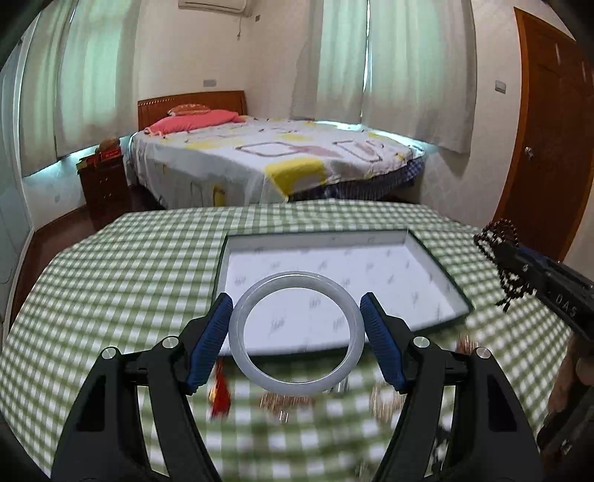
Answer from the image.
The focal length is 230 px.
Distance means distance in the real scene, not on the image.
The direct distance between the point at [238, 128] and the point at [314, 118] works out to 771 millimeters.
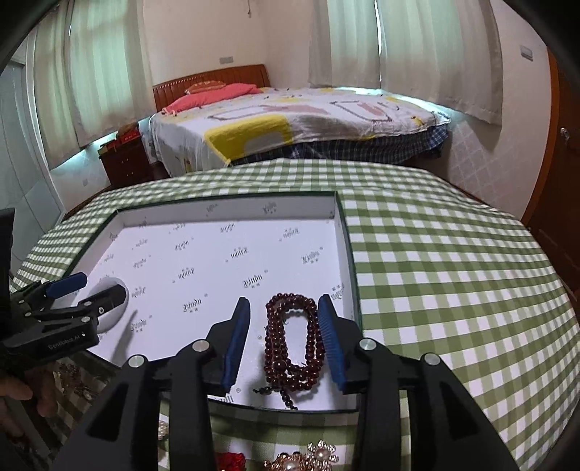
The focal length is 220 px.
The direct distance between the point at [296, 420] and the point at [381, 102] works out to 1272 millimeters.
